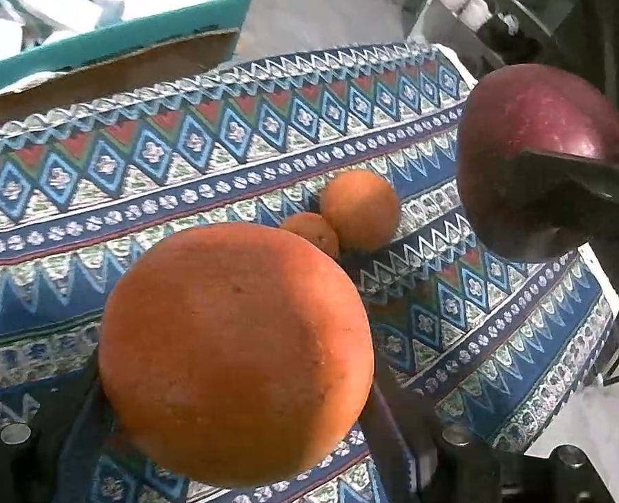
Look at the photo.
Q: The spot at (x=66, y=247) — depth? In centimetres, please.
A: Roughly 24 centimetres.
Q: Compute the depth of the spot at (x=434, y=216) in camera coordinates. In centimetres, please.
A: The depth is 38 centimetres.
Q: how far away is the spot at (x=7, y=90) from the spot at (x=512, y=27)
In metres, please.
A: approx 1.14 metres
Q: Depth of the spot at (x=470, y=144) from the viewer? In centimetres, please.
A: 12 centimetres, roughly.
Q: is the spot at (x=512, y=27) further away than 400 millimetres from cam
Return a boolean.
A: true
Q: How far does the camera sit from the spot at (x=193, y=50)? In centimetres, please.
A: The depth is 48 centimetres.
